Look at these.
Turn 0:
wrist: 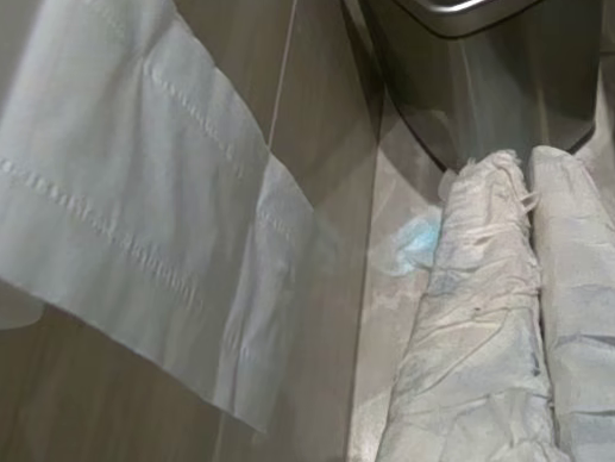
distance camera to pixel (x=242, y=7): 53.7cm
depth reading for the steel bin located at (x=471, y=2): 55.4cm
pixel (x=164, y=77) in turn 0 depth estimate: 24.3cm
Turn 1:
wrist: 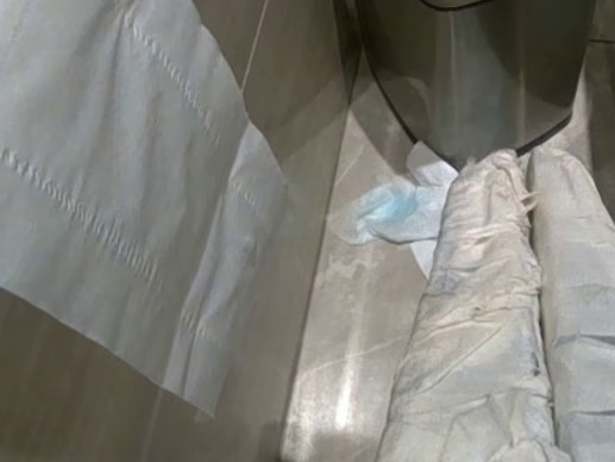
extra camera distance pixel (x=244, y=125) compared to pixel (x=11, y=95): 11.7cm
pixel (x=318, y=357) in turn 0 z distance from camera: 67.9cm
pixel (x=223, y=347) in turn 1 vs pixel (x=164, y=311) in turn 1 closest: Pixel (x=164, y=311) in turn 1
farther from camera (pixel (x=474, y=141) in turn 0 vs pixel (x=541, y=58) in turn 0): Pixel (x=474, y=141) in turn 0
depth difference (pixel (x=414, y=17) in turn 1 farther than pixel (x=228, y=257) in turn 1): 29.9cm
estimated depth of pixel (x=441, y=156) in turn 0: 81.6cm
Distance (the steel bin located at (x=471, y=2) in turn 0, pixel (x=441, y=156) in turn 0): 27.8cm
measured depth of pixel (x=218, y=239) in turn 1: 28.6cm
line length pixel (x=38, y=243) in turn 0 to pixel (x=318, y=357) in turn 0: 50.0cm
